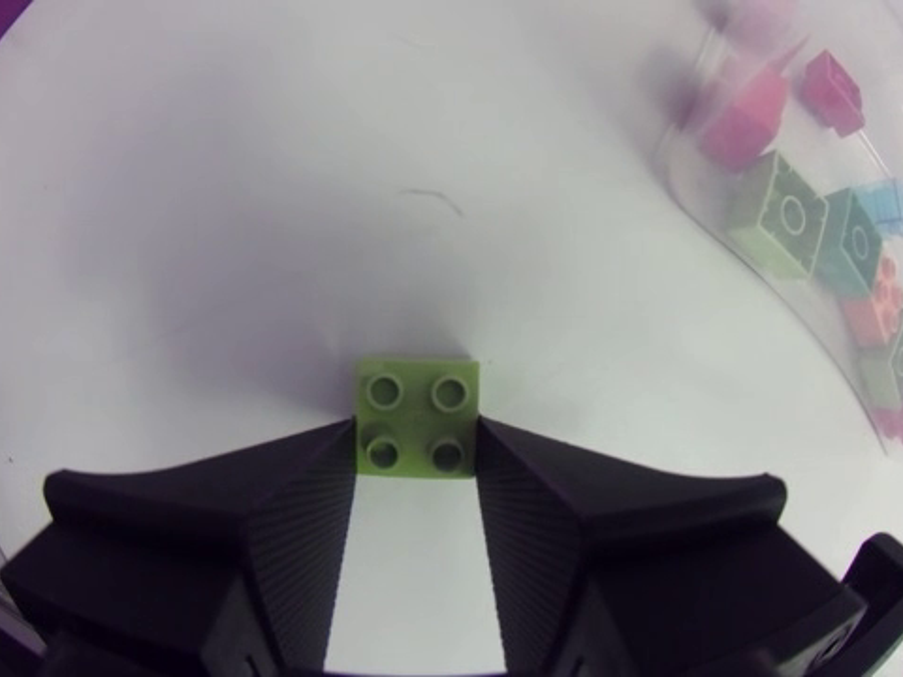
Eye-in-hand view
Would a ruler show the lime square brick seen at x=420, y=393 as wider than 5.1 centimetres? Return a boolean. False
